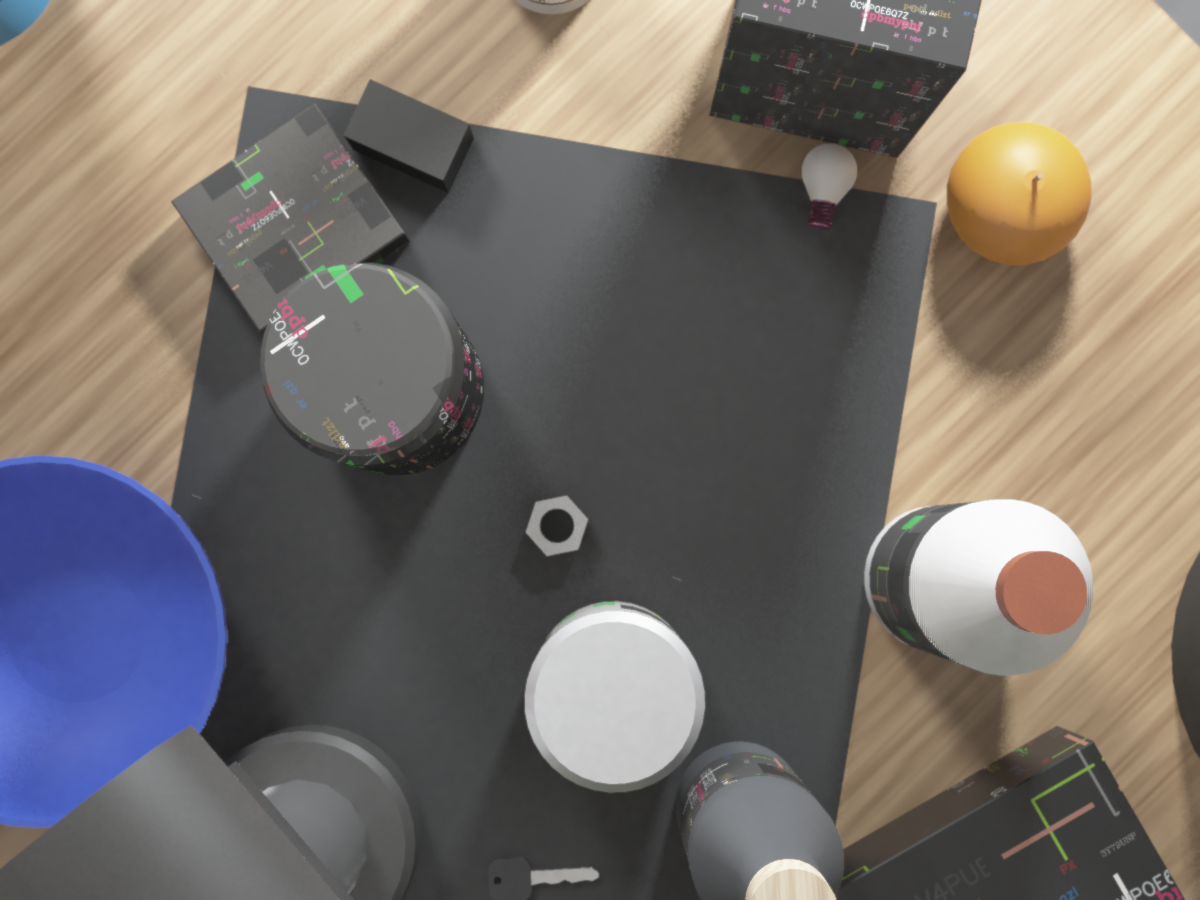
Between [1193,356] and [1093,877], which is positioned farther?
[1193,356]

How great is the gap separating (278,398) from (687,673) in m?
0.198

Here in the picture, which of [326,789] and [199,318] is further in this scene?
[199,318]

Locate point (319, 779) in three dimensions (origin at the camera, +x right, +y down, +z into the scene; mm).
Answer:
(-126, 148, 775)

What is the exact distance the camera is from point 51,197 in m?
0.824

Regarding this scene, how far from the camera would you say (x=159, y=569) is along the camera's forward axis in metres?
0.805

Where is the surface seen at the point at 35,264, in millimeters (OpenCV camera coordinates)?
(-270, -89, 823)

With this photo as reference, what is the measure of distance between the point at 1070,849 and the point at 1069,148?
0.310 meters

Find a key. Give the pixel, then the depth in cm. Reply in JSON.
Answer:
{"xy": [525, 877], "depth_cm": 80.4}

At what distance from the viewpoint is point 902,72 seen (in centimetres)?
68.9

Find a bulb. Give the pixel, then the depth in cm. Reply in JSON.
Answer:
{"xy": [827, 181], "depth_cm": 80.0}

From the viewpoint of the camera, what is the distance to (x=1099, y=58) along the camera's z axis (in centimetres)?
82.7

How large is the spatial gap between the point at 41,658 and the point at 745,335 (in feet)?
1.199

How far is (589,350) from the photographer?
0.819 metres

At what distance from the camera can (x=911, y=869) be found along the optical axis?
74.7cm

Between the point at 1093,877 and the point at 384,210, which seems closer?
the point at 1093,877

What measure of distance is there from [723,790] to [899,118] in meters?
0.301

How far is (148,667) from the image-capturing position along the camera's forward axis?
80.7 cm

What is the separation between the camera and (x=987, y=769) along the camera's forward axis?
0.802 m
